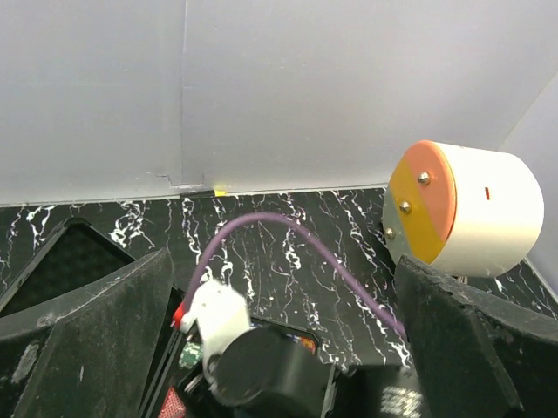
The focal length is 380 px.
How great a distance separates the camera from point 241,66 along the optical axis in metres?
0.64

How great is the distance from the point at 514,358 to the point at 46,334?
90 millimetres

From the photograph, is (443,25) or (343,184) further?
(343,184)

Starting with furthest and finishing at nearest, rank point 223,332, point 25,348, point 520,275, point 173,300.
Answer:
point 520,275, point 173,300, point 223,332, point 25,348

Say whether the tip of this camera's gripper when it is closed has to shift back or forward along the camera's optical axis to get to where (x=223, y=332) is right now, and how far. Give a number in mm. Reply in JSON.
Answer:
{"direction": "forward", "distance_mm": 173}

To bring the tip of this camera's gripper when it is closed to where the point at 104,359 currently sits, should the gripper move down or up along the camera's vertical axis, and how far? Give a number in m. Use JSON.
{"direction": "down", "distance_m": 0.020}

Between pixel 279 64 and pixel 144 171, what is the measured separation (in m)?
0.34

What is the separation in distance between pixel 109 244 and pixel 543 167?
905 millimetres

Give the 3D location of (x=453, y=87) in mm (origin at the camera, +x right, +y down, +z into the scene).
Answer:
(368, -256, 783)

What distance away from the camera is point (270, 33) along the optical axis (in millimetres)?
613

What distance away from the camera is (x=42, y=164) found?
68.6 cm

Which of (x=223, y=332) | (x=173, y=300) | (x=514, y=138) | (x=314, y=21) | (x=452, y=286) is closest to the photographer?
(x=452, y=286)

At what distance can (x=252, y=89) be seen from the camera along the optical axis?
0.68 metres

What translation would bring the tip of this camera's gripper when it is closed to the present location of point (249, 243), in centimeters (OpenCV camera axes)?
(-5.7, 4.8, 59.1)

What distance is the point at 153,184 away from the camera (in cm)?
77.7

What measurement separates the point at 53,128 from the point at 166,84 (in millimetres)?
208

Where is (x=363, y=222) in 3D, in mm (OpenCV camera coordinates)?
(186, 30, 830)

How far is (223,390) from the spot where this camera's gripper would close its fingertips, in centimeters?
15.2

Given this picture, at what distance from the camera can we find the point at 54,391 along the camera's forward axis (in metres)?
0.08

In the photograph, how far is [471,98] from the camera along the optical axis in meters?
0.82

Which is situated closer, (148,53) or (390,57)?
(148,53)

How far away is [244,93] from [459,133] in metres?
0.54

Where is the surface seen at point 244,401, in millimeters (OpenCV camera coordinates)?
(-22, 124, 241)

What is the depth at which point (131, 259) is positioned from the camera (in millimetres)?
529

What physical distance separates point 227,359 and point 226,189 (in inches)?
22.76

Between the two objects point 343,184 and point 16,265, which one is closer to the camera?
point 16,265

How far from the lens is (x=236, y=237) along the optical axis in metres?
0.74
